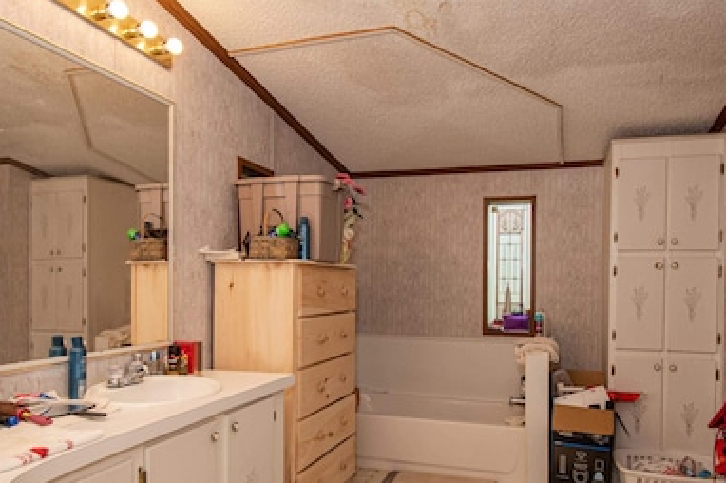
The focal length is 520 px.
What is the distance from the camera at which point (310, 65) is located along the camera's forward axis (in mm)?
2990

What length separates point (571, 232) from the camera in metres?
3.98

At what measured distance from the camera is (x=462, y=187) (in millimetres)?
4314

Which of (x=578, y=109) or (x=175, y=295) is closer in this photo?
(x=175, y=295)

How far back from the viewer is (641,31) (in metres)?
2.37

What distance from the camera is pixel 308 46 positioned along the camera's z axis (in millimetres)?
2817

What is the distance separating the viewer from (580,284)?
391 cm

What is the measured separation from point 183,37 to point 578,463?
3.04 meters

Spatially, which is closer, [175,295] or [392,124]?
[175,295]

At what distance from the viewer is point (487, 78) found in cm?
293

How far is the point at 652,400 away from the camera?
3.02 meters

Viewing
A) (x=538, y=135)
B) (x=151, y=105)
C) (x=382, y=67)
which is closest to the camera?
(x=151, y=105)

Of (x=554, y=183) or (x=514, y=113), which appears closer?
(x=514, y=113)

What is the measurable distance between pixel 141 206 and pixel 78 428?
1.14 meters

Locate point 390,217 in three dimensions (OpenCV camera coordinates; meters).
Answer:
(0.25, -0.18, 4.50)

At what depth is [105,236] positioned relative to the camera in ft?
7.14

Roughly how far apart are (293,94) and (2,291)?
77.7 inches

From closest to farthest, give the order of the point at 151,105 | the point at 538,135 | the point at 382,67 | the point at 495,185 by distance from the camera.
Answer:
1. the point at 151,105
2. the point at 382,67
3. the point at 538,135
4. the point at 495,185

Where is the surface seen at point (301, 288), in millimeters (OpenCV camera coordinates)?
(-291, 237, 2575)

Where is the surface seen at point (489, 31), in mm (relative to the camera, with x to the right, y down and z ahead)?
(596, -958, 2503)

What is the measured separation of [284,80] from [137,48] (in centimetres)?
92

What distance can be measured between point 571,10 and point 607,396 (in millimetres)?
2066

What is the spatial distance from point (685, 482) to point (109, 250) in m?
3.03
